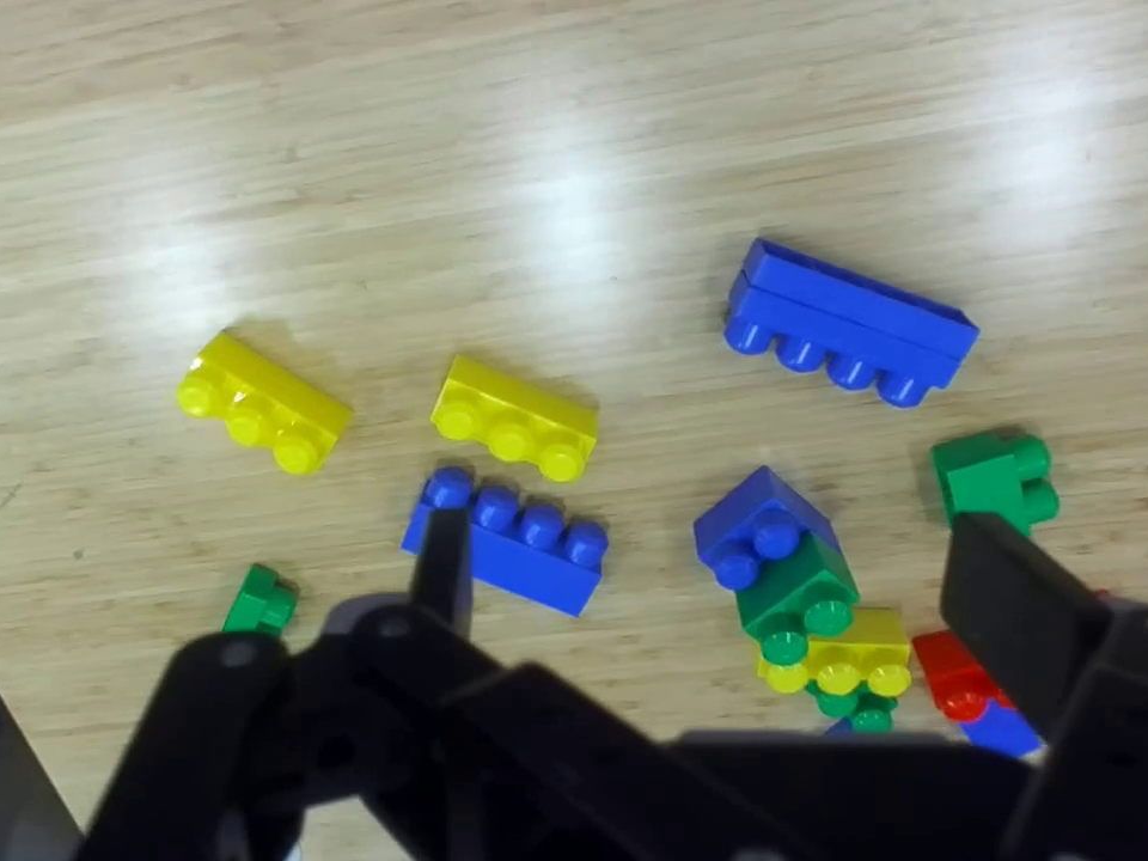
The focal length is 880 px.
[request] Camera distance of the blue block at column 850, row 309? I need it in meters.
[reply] 0.480
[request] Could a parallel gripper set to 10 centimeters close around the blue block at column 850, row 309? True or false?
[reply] true
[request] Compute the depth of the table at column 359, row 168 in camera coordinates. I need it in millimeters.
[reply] 495
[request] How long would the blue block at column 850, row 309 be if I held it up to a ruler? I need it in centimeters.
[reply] 13.6
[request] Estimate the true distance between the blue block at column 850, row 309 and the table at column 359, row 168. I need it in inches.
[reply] 11.2
